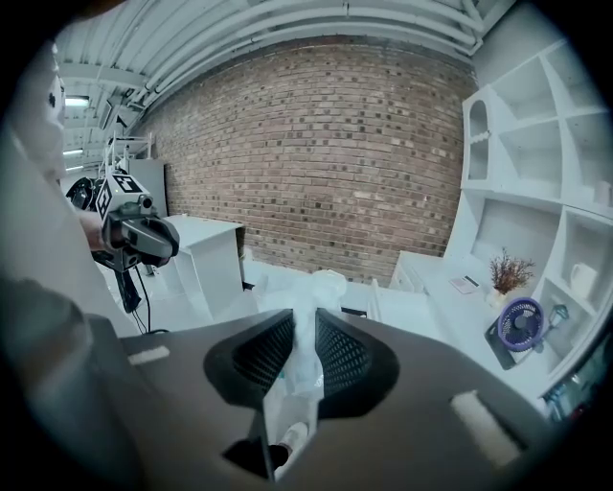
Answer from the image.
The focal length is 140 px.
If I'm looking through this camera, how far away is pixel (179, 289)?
Approx. 1.31 m.
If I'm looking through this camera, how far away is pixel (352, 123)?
Approx. 0.84 m.
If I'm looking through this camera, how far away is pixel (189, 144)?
Approx. 1.21 m.
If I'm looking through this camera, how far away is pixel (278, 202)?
Approx. 1.17 m.
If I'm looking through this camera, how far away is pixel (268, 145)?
Approx. 1.04 m.
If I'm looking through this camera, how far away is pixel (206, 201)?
Approx. 1.38 m.
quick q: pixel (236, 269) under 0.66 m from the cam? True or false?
False.
